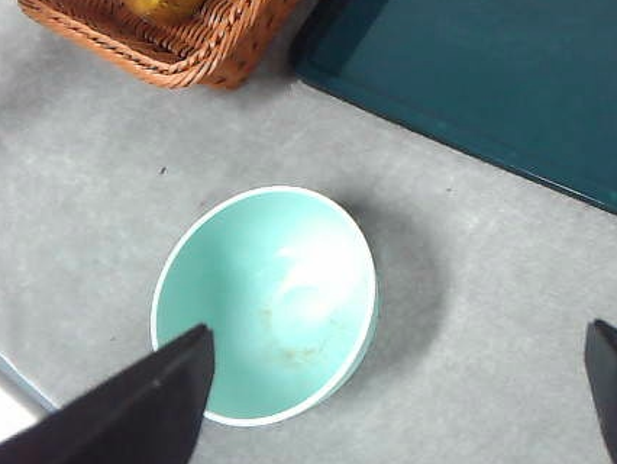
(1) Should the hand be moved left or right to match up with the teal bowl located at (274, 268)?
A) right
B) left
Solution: B) left
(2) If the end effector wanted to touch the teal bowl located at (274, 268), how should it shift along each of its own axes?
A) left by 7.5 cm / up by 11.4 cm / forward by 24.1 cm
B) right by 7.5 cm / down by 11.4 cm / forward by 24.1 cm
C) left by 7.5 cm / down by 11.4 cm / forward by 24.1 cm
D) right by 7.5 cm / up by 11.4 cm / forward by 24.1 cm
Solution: C) left by 7.5 cm / down by 11.4 cm / forward by 24.1 cm
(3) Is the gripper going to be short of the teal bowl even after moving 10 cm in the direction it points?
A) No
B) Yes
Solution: B) Yes
